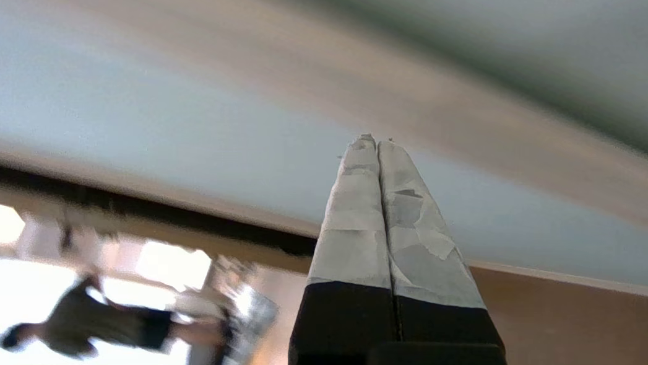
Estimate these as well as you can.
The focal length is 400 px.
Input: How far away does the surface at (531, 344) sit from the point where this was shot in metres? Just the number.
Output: 0.903
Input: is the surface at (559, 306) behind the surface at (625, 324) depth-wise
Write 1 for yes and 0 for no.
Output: 1
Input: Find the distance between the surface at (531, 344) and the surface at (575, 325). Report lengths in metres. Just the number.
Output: 0.121
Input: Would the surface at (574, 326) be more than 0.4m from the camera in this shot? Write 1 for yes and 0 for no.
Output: 1
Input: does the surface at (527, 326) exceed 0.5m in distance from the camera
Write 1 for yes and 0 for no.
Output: 1
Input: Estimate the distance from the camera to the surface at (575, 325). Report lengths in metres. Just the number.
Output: 0.822
